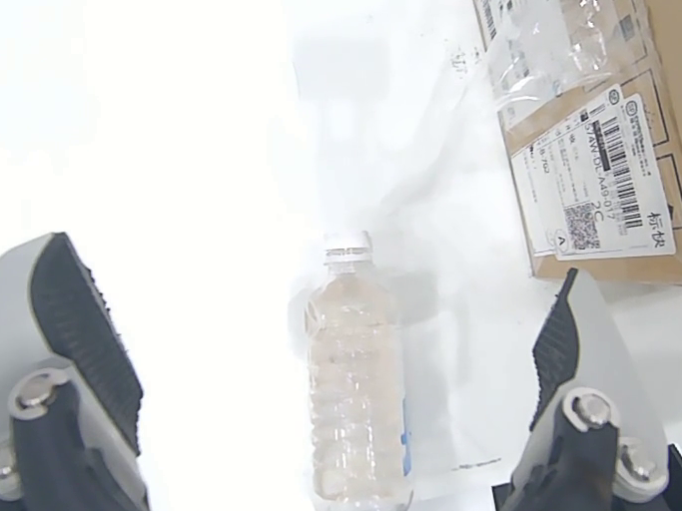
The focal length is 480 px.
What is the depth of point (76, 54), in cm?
34.0
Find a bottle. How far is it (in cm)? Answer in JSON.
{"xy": [362, 481], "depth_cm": 28.9}
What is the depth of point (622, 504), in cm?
7.9
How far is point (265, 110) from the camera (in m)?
0.347
